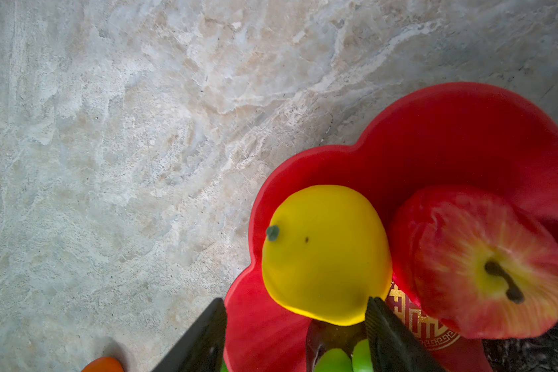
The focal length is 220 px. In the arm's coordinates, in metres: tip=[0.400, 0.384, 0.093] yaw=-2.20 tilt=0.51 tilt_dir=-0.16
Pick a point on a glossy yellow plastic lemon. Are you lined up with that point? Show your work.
Glossy yellow plastic lemon: pixel (326, 255)
Spot straight below the gripper: (293, 310)
Gap right in the picture ≈ 0.014 m
Gap up in the picture ≈ 0.023 m
Picture right, in the arm's axes = (cos(yaw), sin(yaw)) = (cos(-2.20), sin(-2.20)) = (-0.589, -0.808)
Picture up, in the arm's axes = (-sin(yaw), cos(yaw)) = (0.808, -0.589)
Move = gap right * picture right + gap up * picture up = 0.014 * (-0.589, -0.808) + 0.023 * (0.808, -0.589) = (0.010, -0.025) m
Goal = tip + move = (0.400, 0.384) + (0.010, -0.025) = (0.410, 0.359) m
Length of the move = sqrt(0.010^2 + (-0.025)^2) = 0.027 m
Lined up (within 0.02 m)? 0.027 >= 0.02, so no
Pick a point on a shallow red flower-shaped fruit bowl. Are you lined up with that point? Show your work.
Shallow red flower-shaped fruit bowl: pixel (451, 124)
Spot straight below the gripper: (293, 310)
Gap right in the picture ≈ 0.073 m
Gap up in the picture ≈ 0.077 m
Picture right, in the arm's axes = (cos(yaw), sin(yaw)) = (cos(-2.20), sin(-2.20)) = (-0.589, -0.808)
Picture up, in the arm's axes = (-sin(yaw), cos(yaw)) = (0.808, -0.589)
Move = gap right * picture right + gap up * picture up = 0.073 * (-0.589, -0.808) + 0.077 * (0.808, -0.589) = (0.019, -0.104) m
Goal = tip + move = (0.400, 0.384) + (0.019, -0.104) = (0.419, 0.280) m
Length of the move = sqrt(0.019^2 + (-0.104)^2) = 0.106 m
Lined up (within 0.02 m)? 0.106 >= 0.02, so no
